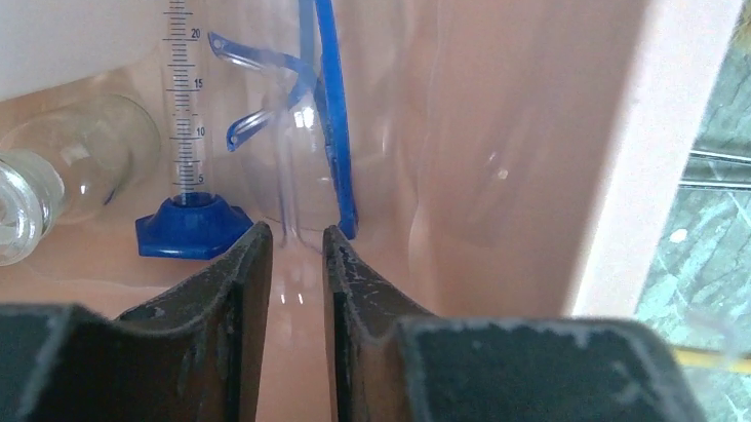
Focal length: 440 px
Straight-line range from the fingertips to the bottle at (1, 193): 3.8 in.
